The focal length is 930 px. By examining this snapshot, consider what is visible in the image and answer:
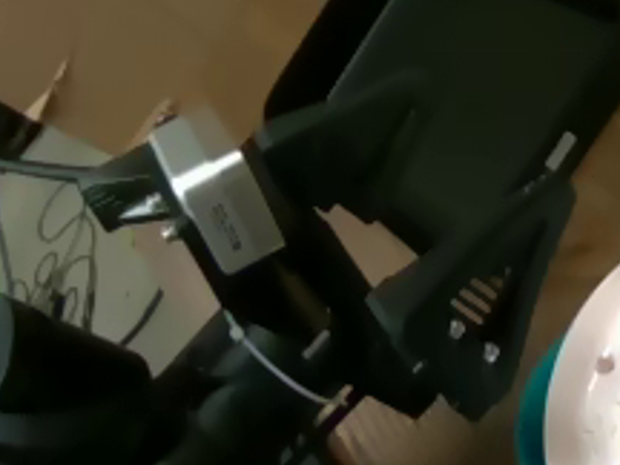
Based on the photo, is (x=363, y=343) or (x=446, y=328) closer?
(x=446, y=328)

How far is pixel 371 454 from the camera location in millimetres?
562

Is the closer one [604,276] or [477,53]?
[604,276]

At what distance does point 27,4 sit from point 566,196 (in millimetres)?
629

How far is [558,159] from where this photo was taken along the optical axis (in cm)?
51.2

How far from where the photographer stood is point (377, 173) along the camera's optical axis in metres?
0.40

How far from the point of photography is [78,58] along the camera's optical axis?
2.827ft

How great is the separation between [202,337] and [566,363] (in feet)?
0.65

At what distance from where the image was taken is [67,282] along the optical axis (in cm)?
288.1

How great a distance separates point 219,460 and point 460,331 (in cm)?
10.7

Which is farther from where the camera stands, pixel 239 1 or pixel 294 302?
pixel 239 1

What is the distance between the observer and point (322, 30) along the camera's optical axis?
71.7cm

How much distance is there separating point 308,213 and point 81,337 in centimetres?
9.1

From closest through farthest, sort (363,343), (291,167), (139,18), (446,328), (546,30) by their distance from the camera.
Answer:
(446,328), (363,343), (291,167), (546,30), (139,18)

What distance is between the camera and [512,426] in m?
0.49

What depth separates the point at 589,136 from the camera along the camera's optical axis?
51.7 cm

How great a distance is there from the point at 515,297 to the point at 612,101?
237 mm

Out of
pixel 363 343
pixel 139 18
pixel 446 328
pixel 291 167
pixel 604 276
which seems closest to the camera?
pixel 446 328

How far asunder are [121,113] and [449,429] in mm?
508

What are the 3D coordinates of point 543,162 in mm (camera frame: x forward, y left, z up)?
(507, -130, 39)

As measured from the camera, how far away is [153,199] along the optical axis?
313 mm

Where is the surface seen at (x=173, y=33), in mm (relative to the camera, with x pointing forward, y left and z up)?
(885, 122, 183)

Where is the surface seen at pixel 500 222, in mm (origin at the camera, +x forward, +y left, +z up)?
(303, -63, 3)
